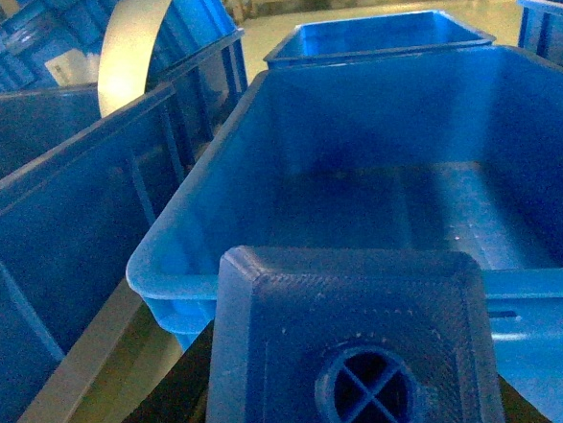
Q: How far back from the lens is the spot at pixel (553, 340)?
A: Somewhere near 142 mm.
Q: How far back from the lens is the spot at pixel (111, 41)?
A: Somewhere near 521 mm.
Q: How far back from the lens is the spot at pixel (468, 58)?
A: Somewhere near 486 mm.
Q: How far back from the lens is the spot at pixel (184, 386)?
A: Somewhere near 64 mm.
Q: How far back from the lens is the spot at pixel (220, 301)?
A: Somewhere near 65 mm.
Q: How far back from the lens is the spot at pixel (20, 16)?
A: Somewhere near 583 mm.
